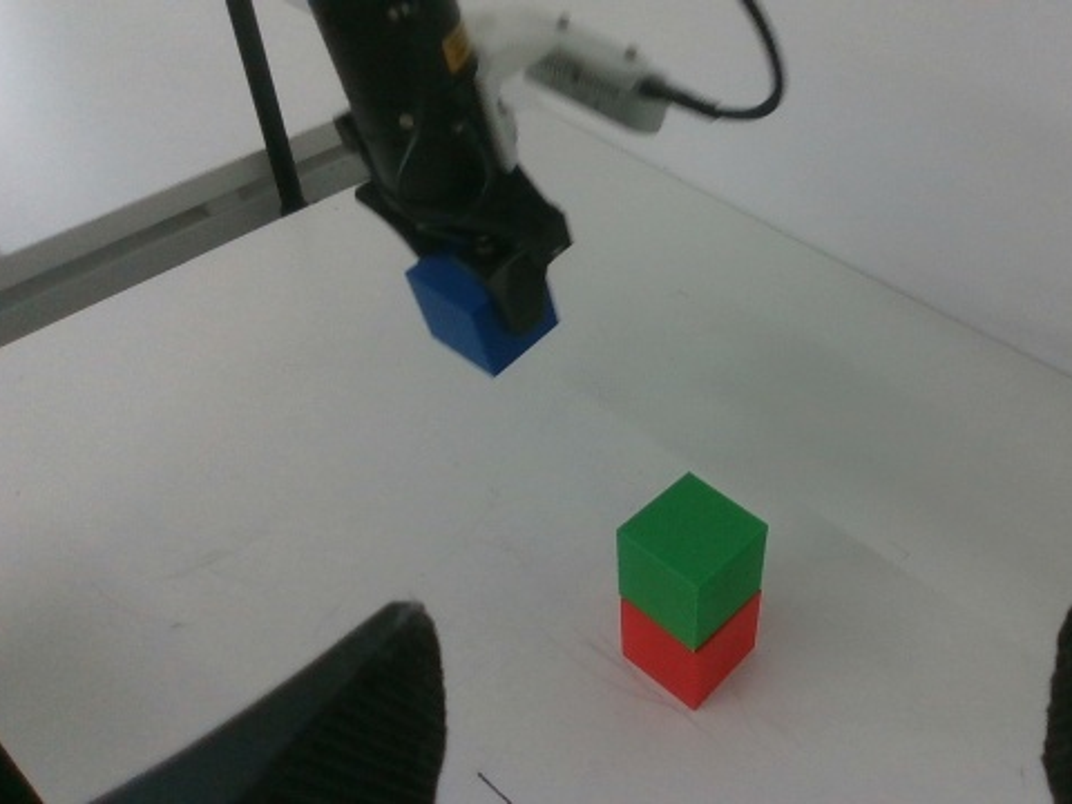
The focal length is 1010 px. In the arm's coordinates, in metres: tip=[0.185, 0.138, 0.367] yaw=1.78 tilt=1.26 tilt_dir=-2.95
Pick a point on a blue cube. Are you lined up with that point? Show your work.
Blue cube: pixel (458, 311)
Spot straight below the gripper: below the image
Error right in the image ≈ -0.111 m
Error up in the image ≈ 0.317 m
Image right, in the arm's axes = (cos(yaw), sin(yaw)) = (cos(1.78), sin(1.78)) = (-0.208, 0.978)
Image up, in the arm's axes = (-sin(yaw), cos(yaw)) = (-0.978, -0.208)
Move = error right · image right + error up · image up = -0.111 · (-0.208, 0.978) + 0.317 · (-0.978, -0.208) = (-0.287, -0.174) m
Target = tip + move = (0.185, 0.138) + (-0.287, -0.174) = (-0.102, -0.036) m
Distance to move = √((-0.287)² + (-0.174)²) = 0.336 m
Lined up (within 0.02 m)? 0.336 ≥ 0.02, so no
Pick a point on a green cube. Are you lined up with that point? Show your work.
Green cube: pixel (691, 539)
Spot straight below the gripper: below the image
Error right in the image ≈ 0.000 m
Error up in the image ≈ 0.249 m
Image right, in the arm's axes = (cos(yaw), sin(yaw)) = (cos(1.78), sin(1.78)) = (-0.208, 0.978)
Image up, in the arm's axes = (-sin(yaw), cos(yaw)) = (-0.978, -0.208)
Move = error right · image right + error up · image up = 0.000 · (-0.208, 0.978) + 0.249 · (-0.978, -0.208) = (-0.244, -0.052) m
Target = tip + move = (0.185, 0.138) + (-0.244, -0.052) = (-0.059, 0.086) m
Distance to move = √((-0.244)² + (-0.052)²) = 0.249 m
Lined up (within 0.02 m)? 0.249 ≥ 0.02, so no
